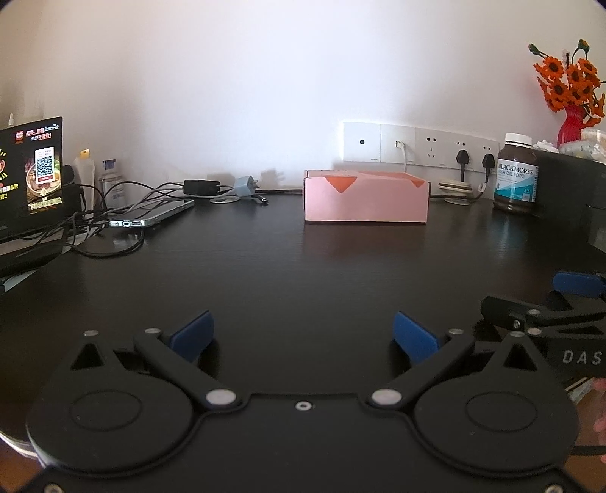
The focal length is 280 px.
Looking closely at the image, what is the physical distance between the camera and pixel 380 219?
36.3cm

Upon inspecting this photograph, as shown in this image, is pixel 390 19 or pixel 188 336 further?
pixel 390 19

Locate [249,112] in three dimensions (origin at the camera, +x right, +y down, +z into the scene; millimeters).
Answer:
(-117, -293, 559)

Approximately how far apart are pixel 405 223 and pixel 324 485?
0.362m

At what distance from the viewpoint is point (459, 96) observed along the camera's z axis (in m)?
0.541

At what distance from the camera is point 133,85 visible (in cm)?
51.5

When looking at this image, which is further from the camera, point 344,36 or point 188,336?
point 344,36

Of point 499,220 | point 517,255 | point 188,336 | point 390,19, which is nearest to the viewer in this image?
point 188,336

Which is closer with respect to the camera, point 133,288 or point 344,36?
point 133,288

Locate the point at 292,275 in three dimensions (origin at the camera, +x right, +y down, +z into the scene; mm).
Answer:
(-9, 21, 224)

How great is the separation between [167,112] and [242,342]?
24.00 inches

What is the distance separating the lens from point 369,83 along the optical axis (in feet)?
1.775

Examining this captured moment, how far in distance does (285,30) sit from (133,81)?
0.382 m

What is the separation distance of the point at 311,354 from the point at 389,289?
0.292 ft

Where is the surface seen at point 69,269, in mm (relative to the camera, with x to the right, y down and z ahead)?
(-247, 22, 223)

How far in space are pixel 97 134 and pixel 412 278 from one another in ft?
2.529

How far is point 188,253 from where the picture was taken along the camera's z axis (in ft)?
0.879

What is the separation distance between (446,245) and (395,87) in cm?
44.4

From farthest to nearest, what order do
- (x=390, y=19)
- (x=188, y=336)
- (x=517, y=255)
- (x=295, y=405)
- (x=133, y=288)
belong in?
(x=390, y=19), (x=517, y=255), (x=133, y=288), (x=188, y=336), (x=295, y=405)

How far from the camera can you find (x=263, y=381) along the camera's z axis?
0.118m

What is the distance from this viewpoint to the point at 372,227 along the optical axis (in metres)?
0.349

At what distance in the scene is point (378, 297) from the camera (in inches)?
7.43

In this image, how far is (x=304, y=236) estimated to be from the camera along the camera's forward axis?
31.5 centimetres
